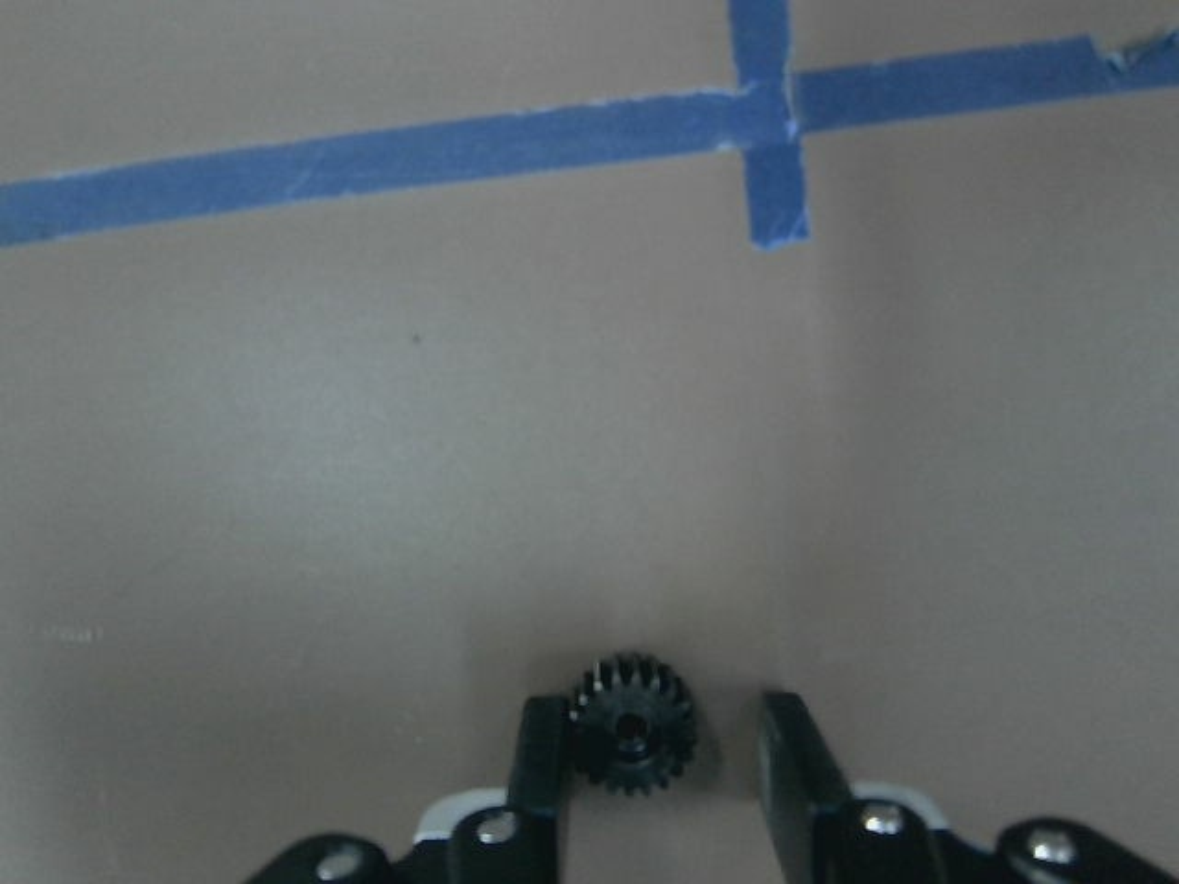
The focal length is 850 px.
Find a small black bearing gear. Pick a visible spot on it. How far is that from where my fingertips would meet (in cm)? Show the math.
Where the fingertips would meet: pixel (660, 751), depth ≈ 16.0 cm
Small black bearing gear: pixel (632, 717), depth ≈ 15.0 cm
Forward = object depth − fingertip depth = 15.0 − 16.0 = -1.0 cm
Right of the fingertips ≈ -0.6 cm
Down from the fingertips ≈ -1.0 cm
Total distance = √(forward² + right² + down²) = √((-1.0)² + (-0.6)² + (-1.0)²) = 1.5 cm
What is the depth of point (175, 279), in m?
0.14
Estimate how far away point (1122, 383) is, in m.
0.15
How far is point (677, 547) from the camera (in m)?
0.15
